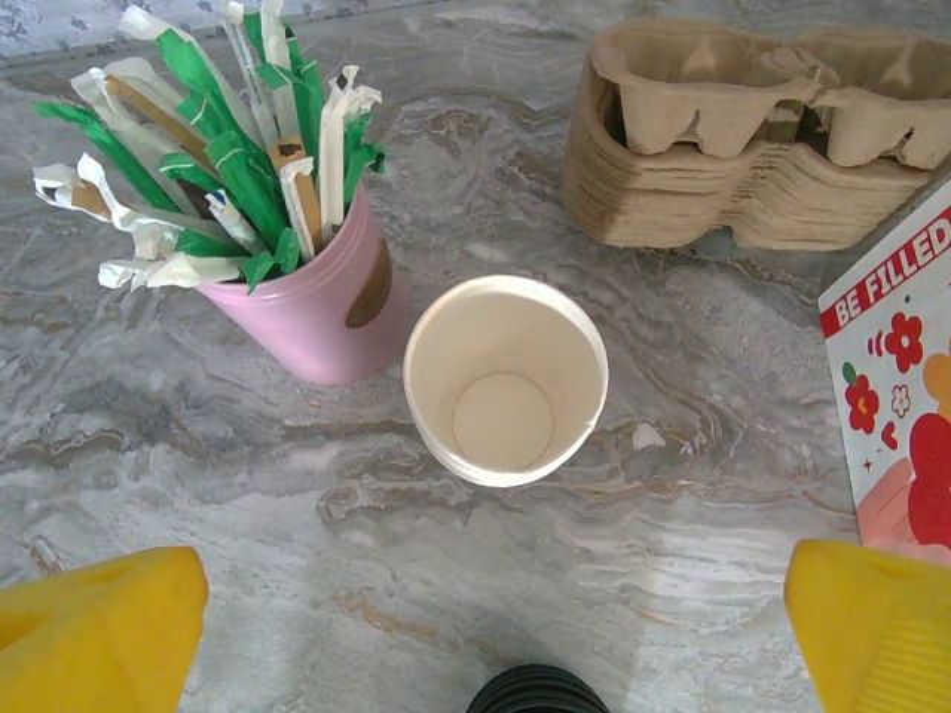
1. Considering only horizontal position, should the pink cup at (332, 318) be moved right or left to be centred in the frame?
right
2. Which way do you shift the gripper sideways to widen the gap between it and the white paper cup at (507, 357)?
left
